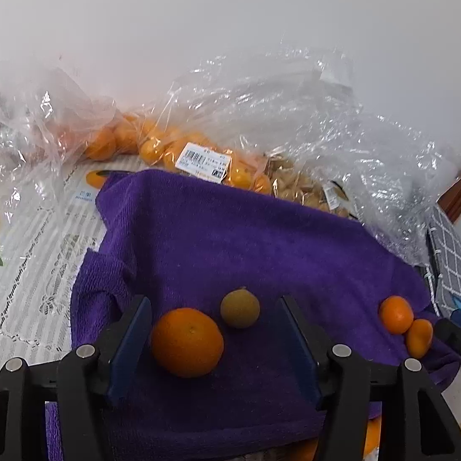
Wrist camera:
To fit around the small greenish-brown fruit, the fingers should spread 2.6cm.
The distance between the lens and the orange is 12.5cm.
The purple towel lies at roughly 24.6cm from the camera.
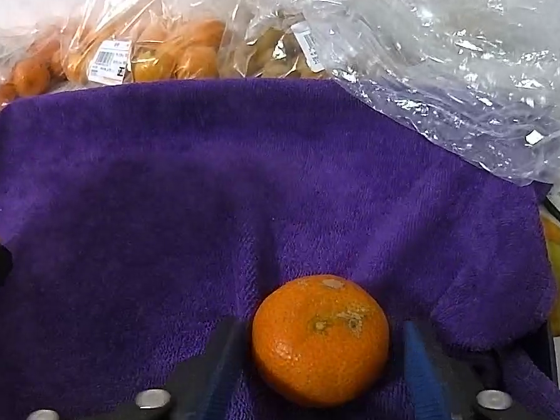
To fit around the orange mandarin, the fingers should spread 4.0cm.
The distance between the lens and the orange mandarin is 10.3cm.
